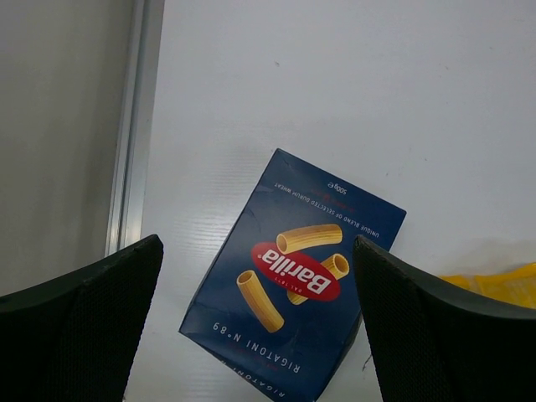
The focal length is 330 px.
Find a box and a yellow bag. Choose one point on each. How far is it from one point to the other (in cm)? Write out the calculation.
Box: at (274, 310), depth ≈ 29.4 cm
Yellow bag: at (514, 288), depth ≈ 31.5 cm
Offset across the image ≈ 23.4 cm
Depth offset = 31.5 − 29.4 = 2.1 cm
Distance = √(offset across the image² + depth offset²) = √(23.4² + 2.1²) = 23.5 cm
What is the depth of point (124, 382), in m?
0.112
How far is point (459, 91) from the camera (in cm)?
40.4
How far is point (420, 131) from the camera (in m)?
0.396
